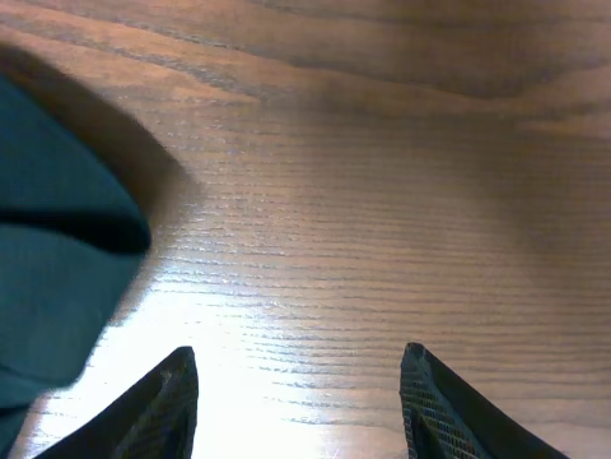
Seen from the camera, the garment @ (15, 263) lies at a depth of 188 mm.
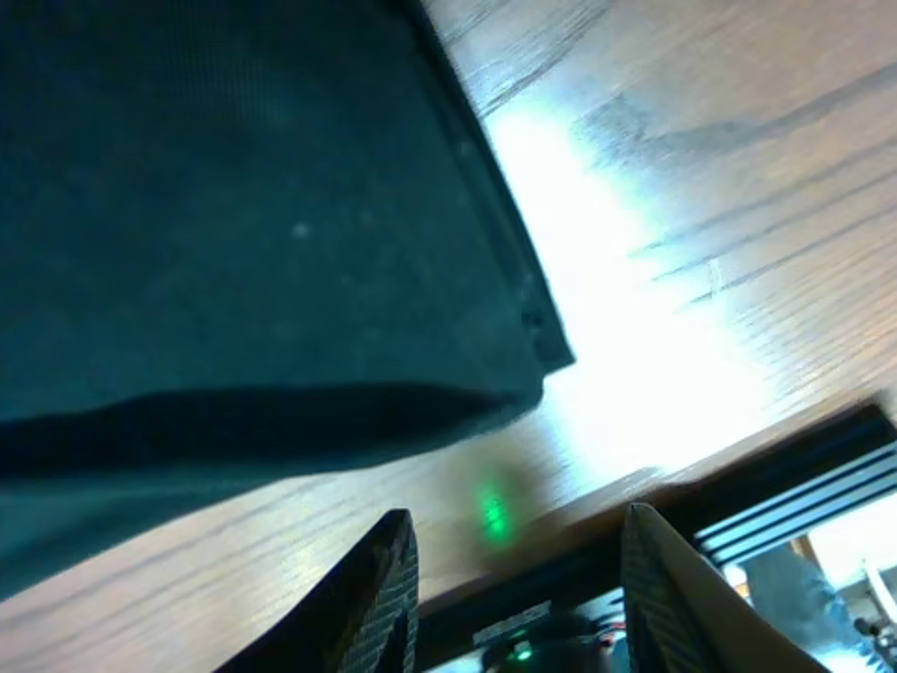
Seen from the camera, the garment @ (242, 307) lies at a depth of 162 mm.
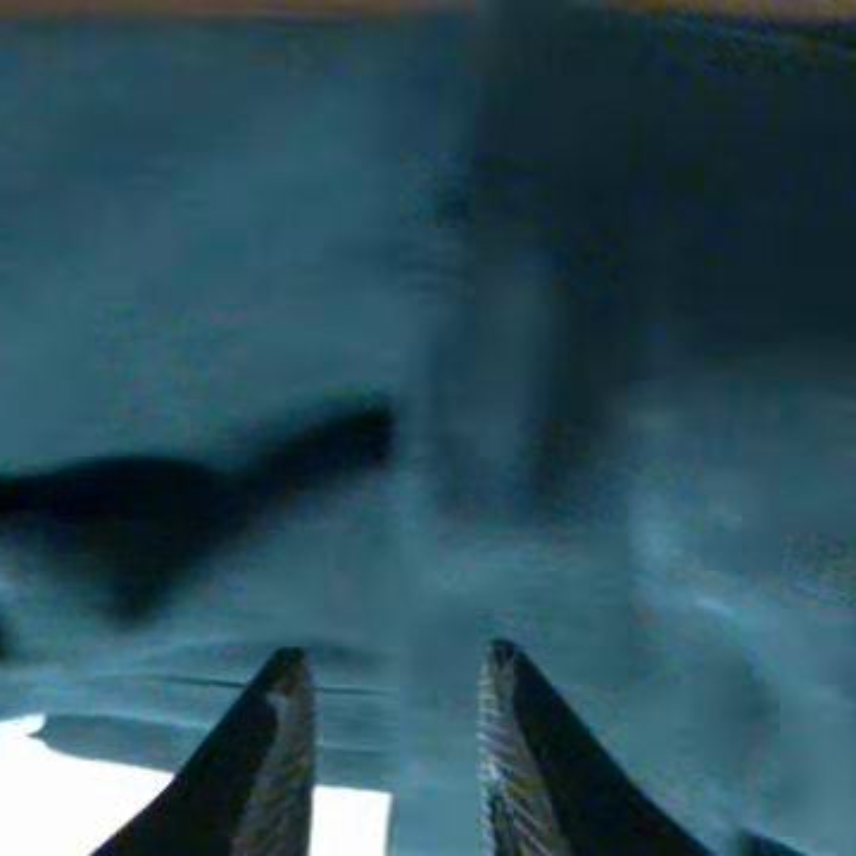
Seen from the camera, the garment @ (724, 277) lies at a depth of 110 mm.
